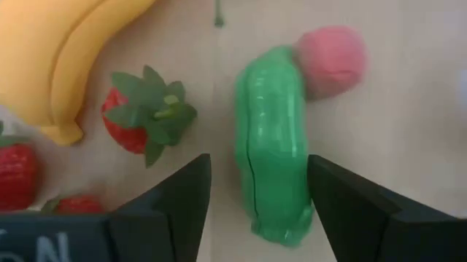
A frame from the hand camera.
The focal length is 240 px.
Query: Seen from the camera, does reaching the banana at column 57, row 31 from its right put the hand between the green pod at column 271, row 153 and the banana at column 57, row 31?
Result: yes
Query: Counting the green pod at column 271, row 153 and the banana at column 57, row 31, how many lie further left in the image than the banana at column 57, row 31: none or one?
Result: none
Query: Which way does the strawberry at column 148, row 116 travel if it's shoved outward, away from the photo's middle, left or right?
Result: left
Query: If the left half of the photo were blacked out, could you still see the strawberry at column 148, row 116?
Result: no
